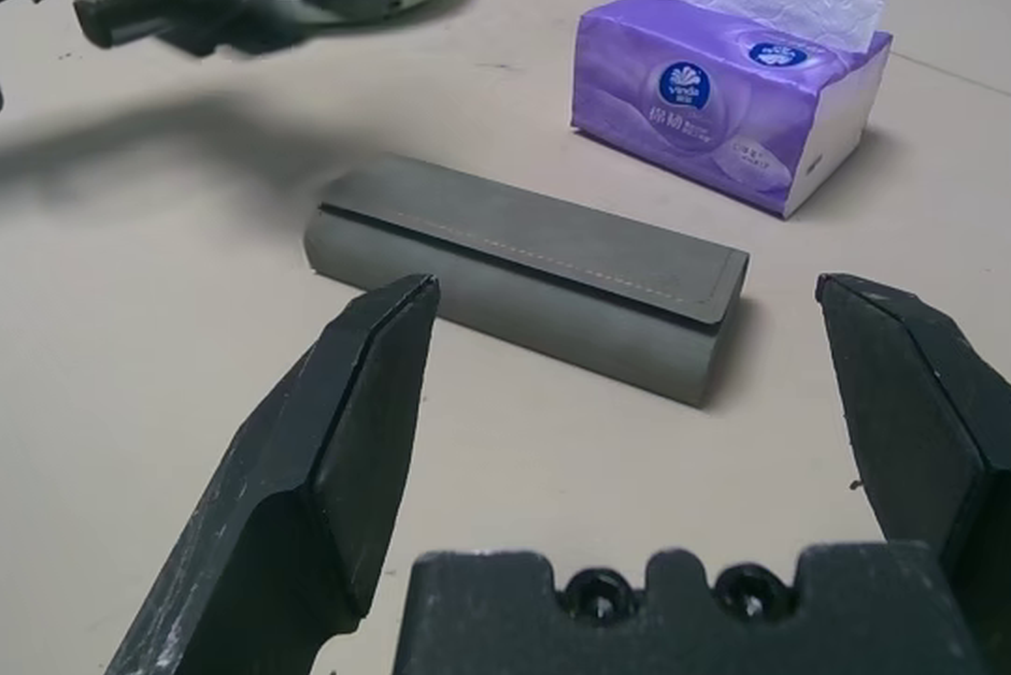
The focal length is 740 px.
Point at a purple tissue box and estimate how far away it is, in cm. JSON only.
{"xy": [750, 109], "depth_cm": 32.1}
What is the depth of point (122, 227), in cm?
29.7
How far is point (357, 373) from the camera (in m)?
0.093
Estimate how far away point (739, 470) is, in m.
0.222
